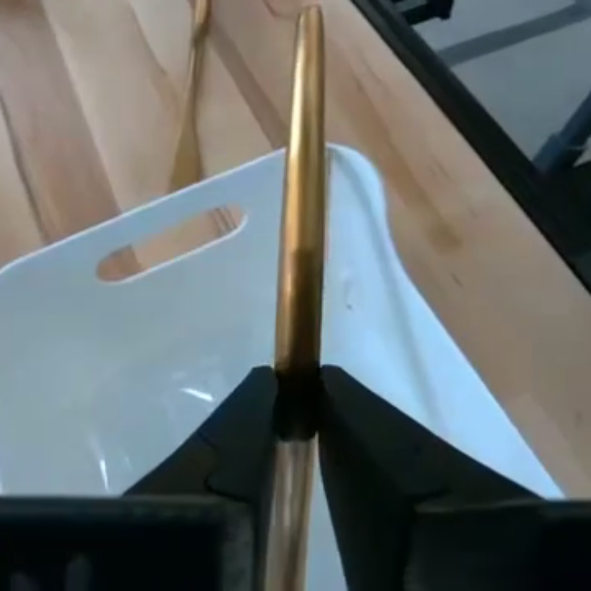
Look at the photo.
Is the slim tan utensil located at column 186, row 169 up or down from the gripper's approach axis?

up

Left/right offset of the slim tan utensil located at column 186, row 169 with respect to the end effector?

left: 4.5 centimetres

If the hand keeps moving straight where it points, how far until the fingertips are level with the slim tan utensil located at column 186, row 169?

roughly 18.4 centimetres

